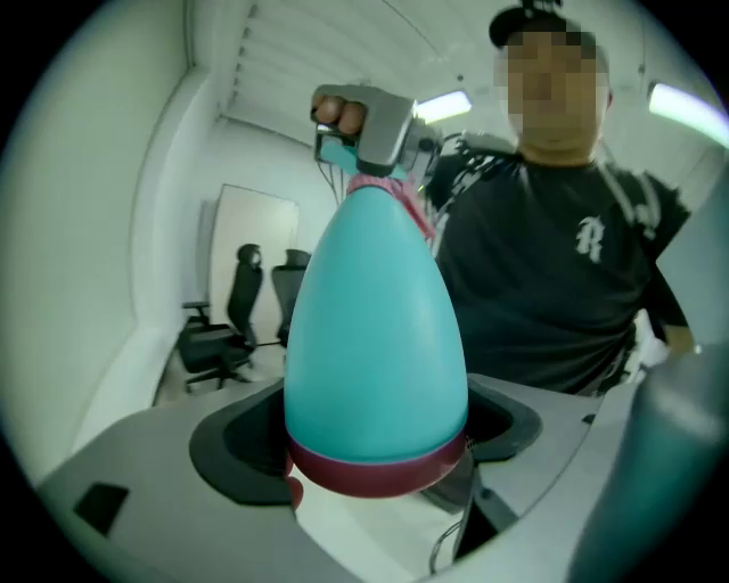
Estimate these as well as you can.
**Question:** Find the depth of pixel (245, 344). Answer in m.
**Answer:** Approx. 1.12 m

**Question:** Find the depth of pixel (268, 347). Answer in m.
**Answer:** Approx. 1.89 m

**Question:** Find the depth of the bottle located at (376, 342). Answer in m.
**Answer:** Approx. 0.06 m

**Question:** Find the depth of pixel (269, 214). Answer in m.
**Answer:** Approx. 1.85 m

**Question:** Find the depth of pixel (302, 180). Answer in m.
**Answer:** Approx. 2.17 m

